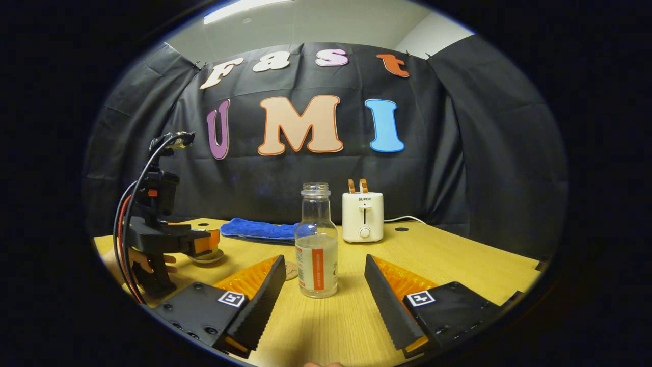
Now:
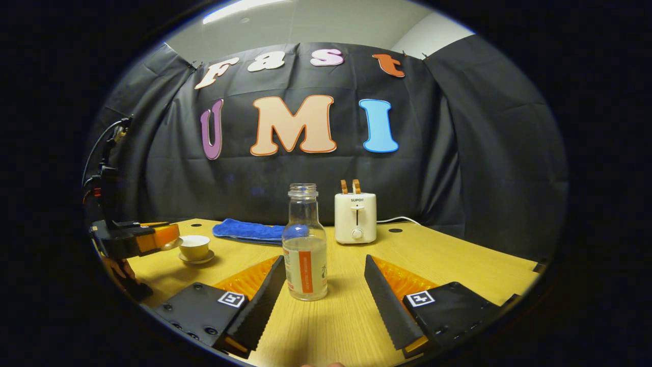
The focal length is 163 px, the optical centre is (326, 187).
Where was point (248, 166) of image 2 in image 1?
[256, 166]
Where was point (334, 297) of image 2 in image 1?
[344, 295]
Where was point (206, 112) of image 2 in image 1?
[212, 112]
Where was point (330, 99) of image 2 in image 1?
[336, 99]
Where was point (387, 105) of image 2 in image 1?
[393, 105]
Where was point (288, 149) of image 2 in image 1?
[295, 148]
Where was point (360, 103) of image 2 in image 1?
[366, 103]
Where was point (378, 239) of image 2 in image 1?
[385, 238]
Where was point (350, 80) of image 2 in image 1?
[356, 80]
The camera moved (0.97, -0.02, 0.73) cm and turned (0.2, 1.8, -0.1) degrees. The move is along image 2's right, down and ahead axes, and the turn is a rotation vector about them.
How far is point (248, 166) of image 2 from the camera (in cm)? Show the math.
Same point in image 1: (256, 166)
Lens distortion: too large to triangulate
Estimated depth: about 71.5 cm
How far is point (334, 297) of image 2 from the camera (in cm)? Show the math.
Same point in image 1: (344, 295)
Lens distortion: too large to triangulate
Estimated depth: about 22.0 cm
